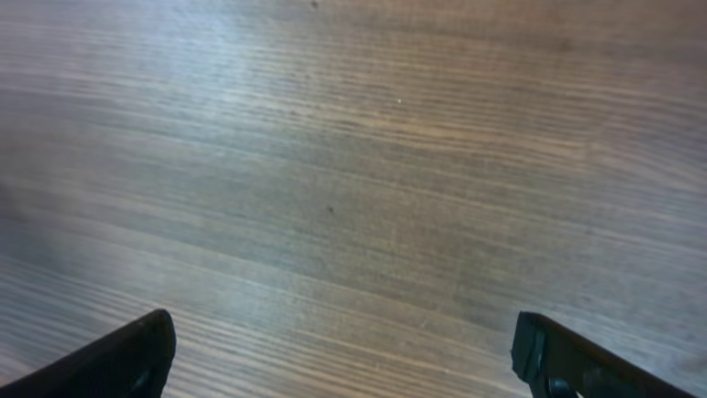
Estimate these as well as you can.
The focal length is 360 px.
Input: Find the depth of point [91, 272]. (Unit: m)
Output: 0.243 m.
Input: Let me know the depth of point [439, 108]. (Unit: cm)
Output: 17.0 cm.
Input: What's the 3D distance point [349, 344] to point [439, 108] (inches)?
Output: 5.5 in.
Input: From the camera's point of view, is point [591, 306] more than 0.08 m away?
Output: Yes.
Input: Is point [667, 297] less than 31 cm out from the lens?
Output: Yes.
